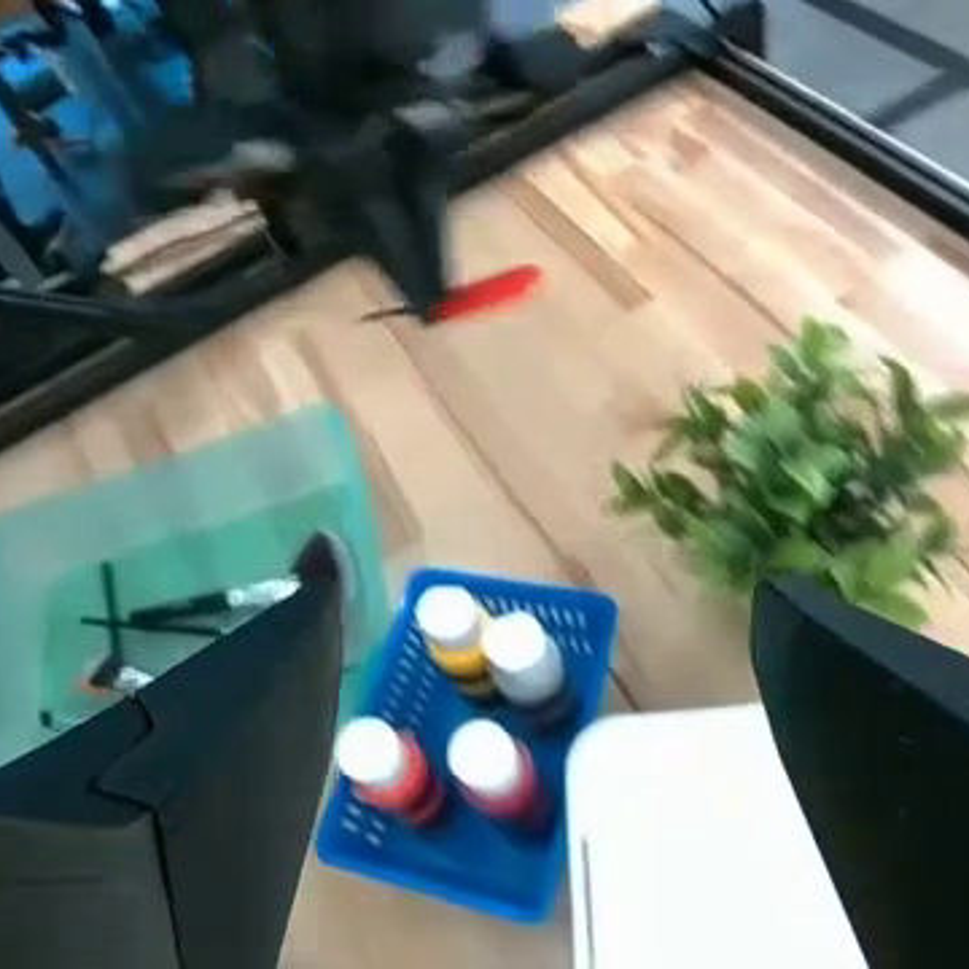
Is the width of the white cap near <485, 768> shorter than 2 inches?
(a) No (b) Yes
b
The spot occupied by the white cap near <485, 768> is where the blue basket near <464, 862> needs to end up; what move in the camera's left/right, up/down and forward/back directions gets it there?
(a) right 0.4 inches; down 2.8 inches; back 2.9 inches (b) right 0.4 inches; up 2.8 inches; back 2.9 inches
b
